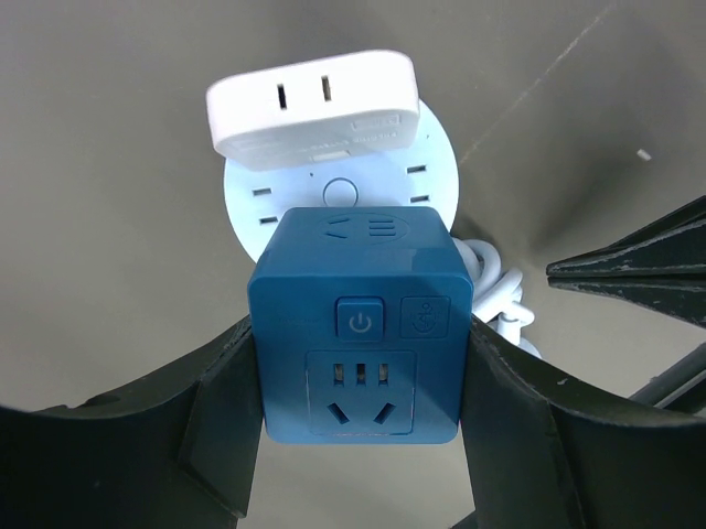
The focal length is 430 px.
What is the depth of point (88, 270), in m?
0.229
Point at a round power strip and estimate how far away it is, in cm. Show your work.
Location: (417, 175)
Endpoints: (233, 226), (455, 159)
Span in pixels = sqrt((455 - 233)^2 + (226 - 159)^2) = 232 px
Real span ≈ 9.9 cm
Distance from the camera = focal length * real span / span in pixels = 430 * 9.9 / 232 = 18.3 cm
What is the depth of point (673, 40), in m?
0.189
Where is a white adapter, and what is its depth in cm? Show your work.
Location: (339, 107)
Endpoints: (211, 129), (418, 93)
Span in pixels = sqrt((418 - 211)^2 + (129 - 93)^2) = 210 px
Real span ≈ 6.2 cm
Distance from the camera = focal length * real span / span in pixels = 430 * 6.2 / 210 = 12.7 cm
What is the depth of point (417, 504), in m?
0.300
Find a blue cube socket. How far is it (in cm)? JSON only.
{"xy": [361, 291], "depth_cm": 11.0}
